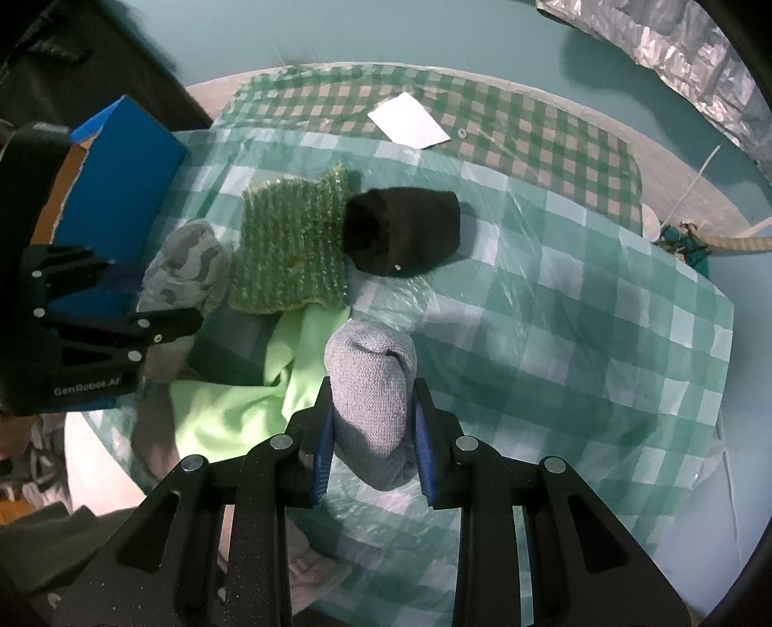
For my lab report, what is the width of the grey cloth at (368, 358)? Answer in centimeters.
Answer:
around 2.6cm
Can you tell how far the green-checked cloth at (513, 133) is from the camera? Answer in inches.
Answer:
around 21.1in
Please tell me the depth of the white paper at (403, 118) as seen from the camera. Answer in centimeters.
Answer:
around 57.2cm
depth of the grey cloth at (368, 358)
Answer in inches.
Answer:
around 3.8in
